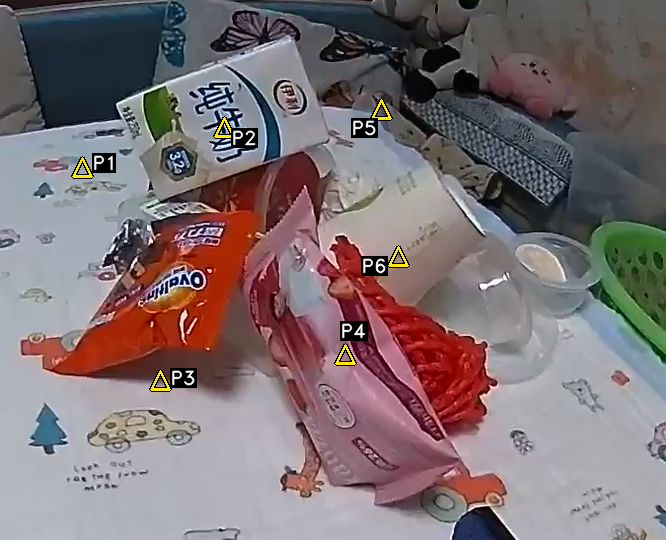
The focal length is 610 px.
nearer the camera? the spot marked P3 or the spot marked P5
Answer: Depth-wise, of the spot marked P3 and the spot marked P5, the nearer is the spot marked P3.
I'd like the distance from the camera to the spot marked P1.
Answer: The camera sees the spot marked P1 at a depth of 525 mm.
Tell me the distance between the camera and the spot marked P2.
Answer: The camera is separated from the spot marked P2 by 332 mm.
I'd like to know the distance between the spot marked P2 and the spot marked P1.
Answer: The spot marked P2 and the spot marked P1 are 258 mm apart.
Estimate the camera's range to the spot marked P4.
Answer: Seen from the camera, the spot marked P4 lies at a depth of 229 mm.
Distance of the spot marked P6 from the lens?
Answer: In camera coordinates, the spot marked P6 has a depth of 315 mm.
